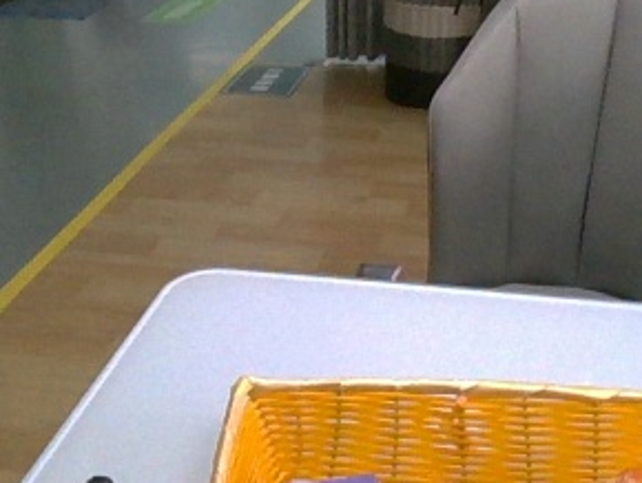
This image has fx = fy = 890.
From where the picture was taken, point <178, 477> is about 0.620 m away.
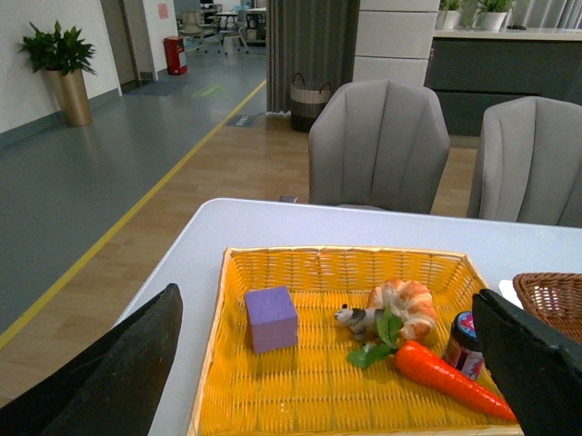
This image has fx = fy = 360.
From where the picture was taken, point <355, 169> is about 1.085 m away.
